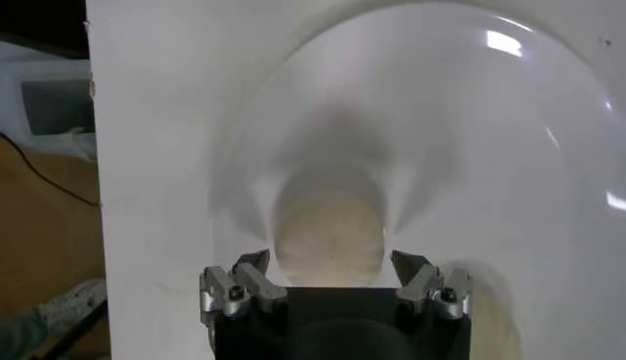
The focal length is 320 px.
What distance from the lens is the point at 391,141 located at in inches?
9.74

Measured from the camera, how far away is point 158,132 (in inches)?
9.79

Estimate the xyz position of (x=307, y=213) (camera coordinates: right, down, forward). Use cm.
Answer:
(-0.7, 2.5, 24.7)

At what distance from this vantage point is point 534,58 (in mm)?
235

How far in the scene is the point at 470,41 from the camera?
0.764 ft

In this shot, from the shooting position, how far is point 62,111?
752mm

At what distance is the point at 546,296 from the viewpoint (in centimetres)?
25.7

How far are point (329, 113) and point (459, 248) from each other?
0.148 m

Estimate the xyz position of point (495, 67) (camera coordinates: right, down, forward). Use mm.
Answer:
(133, -84, 237)

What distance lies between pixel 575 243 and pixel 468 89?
151 millimetres

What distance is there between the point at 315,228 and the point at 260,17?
0.548ft

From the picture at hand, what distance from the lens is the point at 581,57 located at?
24.5 centimetres

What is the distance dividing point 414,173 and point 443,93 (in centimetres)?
6.4

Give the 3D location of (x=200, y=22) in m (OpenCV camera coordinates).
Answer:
(-0.089, -0.121, 0.244)

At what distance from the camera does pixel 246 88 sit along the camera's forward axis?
0.247m

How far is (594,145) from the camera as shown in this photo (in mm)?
245

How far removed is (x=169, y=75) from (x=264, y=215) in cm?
13.0
